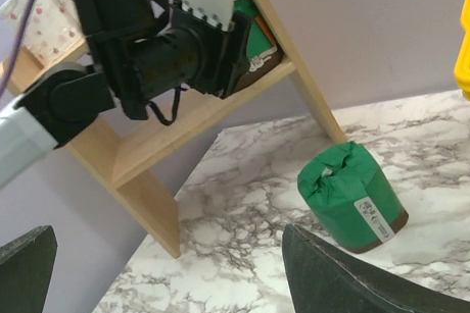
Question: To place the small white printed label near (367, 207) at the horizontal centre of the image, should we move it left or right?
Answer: left

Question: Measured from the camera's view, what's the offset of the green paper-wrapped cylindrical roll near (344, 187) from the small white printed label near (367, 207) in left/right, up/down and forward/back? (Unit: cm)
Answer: 2.7 to the left, 2.6 up, 0.3 forward

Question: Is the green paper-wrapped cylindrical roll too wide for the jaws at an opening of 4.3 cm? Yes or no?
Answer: yes

